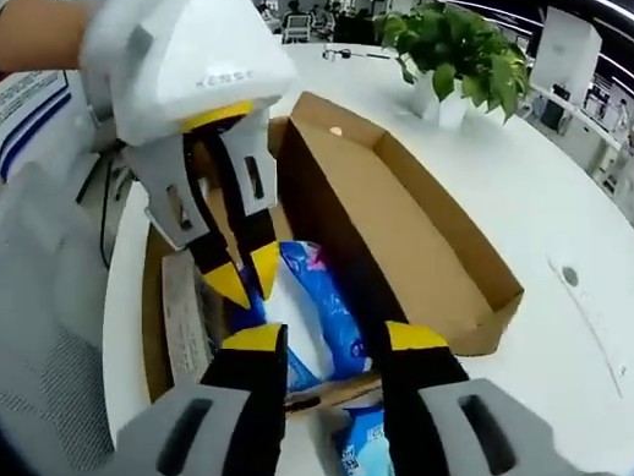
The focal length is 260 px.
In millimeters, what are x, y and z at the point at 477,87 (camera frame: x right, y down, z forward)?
(310, -285, 363)

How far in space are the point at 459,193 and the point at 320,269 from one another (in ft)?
0.899

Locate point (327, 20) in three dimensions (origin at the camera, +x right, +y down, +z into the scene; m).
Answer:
(0.150, -4.845, 4.249)

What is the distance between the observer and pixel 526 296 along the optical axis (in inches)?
9.19

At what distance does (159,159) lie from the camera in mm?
107

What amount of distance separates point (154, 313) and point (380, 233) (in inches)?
6.96

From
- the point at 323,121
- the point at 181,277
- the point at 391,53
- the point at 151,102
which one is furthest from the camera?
the point at 391,53

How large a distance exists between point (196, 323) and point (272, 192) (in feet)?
0.335

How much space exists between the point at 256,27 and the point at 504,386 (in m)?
0.318

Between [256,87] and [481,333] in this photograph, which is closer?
[256,87]

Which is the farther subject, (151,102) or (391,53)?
(391,53)

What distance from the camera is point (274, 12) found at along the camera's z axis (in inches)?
159.27

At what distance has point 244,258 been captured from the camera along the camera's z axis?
16.6cm

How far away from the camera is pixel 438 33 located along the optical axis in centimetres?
32.0

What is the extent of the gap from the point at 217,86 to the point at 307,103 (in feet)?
0.866

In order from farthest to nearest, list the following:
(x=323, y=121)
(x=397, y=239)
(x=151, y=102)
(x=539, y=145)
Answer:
(x=539, y=145) > (x=323, y=121) > (x=397, y=239) > (x=151, y=102)

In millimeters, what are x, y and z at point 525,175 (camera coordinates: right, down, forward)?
(446, -122, 407)

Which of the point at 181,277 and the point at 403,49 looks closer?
the point at 181,277

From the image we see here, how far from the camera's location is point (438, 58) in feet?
1.197

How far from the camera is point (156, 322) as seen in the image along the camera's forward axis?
0.475 ft

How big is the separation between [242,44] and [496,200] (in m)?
0.427

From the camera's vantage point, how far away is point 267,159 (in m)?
0.146

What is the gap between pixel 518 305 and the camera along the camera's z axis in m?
0.157
